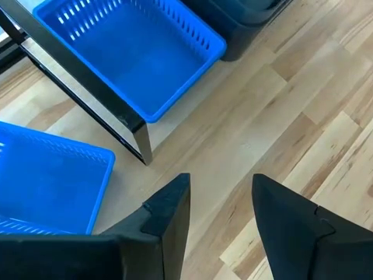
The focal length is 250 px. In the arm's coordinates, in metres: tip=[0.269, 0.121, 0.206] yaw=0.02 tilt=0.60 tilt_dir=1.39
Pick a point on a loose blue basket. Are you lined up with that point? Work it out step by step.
Loose blue basket: pixel (23, 179)
Spot straight below the gripper: (189, 198)
Error right in the image ≈ -0.200 m
Error up in the image ≈ 0.022 m
Image right, in the arm's axes = (cos(yaw), sin(yaw)) = (cos(0.02), sin(0.02)) = (1.000, 0.020)
Image up, in the arm's axes = (-sin(yaw), cos(yaw)) = (-0.020, 1.000)
Move = error right × image right + error up × image up = -0.200 × (1.000, 0.020) + 0.022 × (-0.020, 1.000) = (-0.200, 0.018) m
Target = tip + move = (0.269, 0.121) + (-0.200, 0.018) = (0.069, 0.139) m
Distance to move = √((-0.200)² + 0.018²) = 0.201 m
Lined up (within 0.02 m)? 0.201 ≥ 0.02, so no
